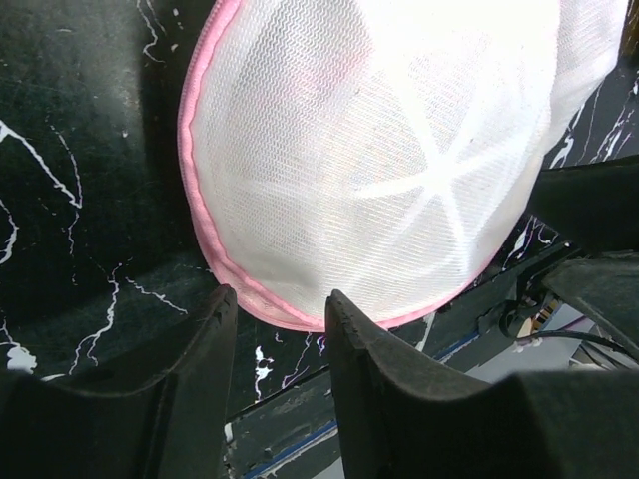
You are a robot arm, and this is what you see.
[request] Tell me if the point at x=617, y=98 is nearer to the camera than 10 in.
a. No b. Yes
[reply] a
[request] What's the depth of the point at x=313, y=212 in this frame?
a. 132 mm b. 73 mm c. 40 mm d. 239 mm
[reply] a
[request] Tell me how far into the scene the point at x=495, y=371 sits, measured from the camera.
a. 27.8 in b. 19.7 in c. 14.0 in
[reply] b
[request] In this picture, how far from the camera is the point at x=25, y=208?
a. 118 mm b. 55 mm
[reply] a
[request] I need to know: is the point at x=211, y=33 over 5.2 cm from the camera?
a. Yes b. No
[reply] a
